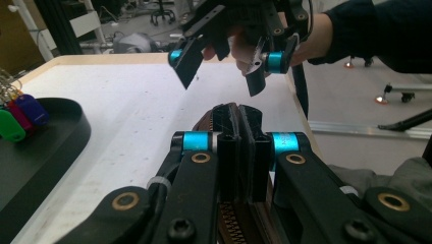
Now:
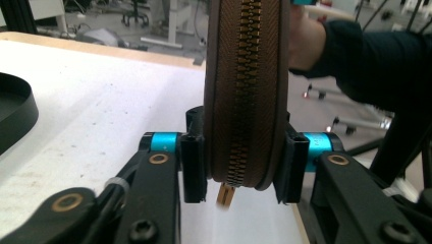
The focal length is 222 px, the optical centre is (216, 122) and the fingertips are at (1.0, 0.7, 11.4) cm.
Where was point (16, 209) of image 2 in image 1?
[86, 213]
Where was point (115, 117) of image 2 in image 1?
[153, 123]
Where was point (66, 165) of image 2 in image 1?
[118, 172]
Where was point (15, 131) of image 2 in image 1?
[76, 147]
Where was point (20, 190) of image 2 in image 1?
[87, 197]
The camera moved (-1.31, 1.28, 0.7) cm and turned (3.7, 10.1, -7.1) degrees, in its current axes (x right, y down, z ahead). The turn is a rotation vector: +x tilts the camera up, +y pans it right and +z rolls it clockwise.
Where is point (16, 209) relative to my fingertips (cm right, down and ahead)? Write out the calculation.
In image 1: (86, 213)
Lens distortion: small
Without the rotation = (86, 213) rotated by (-3.7, -10.1, 7.1) degrees = (8, 222)
Shift in y = 222 - 209 = 13 px
Pixels from centre = 222 - 122 = 100 px
Depth = (focal length * move down - pixels from centre * move ahead) / shift = (222 * 1.28 - 100 * 0.7) / 13 = (284.16 - 70) / 13 = 214.16 / 13 = 16.5 cm
Right of the camera: about -15.0 cm
Down from the camera: about 6.6 cm
From the fingertips = (right, down, depth) - fingertips = (-15.0, 6.6, 16.5) - (1.0, 0.7, 11.4) = (-16.0, 5.9, 5.1) cm
Would closing now pinch that exact spot? no
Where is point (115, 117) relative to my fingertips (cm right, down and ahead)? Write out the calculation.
In image 1: (153, 123)
Lens distortion: small
Without the rotation = (153, 123) rotated by (-3.7, -10.1, 7.1) degrees = (107, 127)
Shift in y = 127 - 117 = 10 px
Pixels from centre = 127 - 122 = 5 px
Depth = (focal length * move down - pixels from centre * move ahead) / shift = (222 * 1.28 - 5 * 0.7) / 10 = (284.16 - 3.5) / 10 = 280.66 / 10 = 28.1 cm
Right of the camera = (x - centre x) * depth / focal length = (115 - 216) * 28.1 / 222 = -12.8 cm
Down from the camera = (y - centre y) * depth / focal length = (117 - 122) * 28.1 / 222 = -0.6 cm
From the fingertips = (right, down, depth) - fingertips = (-12.8, -0.6, 28.1) - (1.0, 0.7, 11.4) = (-13.8, -1.3, 16.7) cm
Would closing now pinch that exact spot? no
